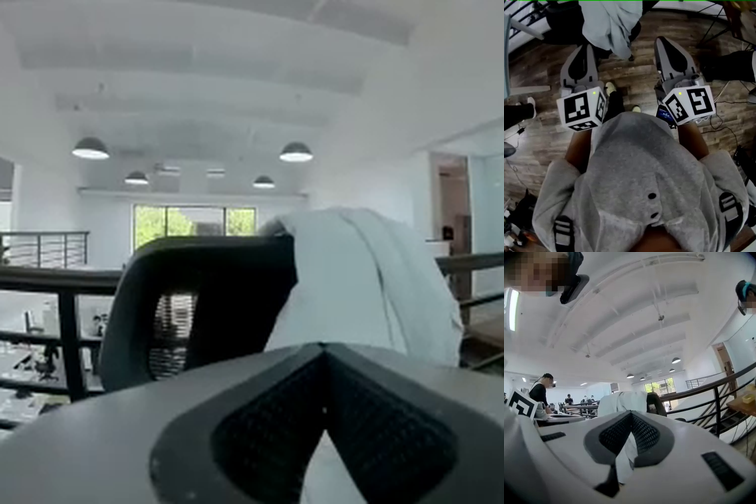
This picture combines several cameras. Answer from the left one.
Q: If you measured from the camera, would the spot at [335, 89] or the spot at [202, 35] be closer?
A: the spot at [202, 35]
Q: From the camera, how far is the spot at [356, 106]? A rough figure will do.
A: 4.8 m
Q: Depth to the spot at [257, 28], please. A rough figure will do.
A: 3.3 m
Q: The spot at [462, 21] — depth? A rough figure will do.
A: 2.2 m
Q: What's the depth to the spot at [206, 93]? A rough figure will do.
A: 4.8 m
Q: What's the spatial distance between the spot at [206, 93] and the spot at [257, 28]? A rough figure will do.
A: 1.7 m
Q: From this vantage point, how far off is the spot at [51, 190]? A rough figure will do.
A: 5.7 m
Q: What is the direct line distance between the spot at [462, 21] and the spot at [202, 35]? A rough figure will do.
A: 3.3 m
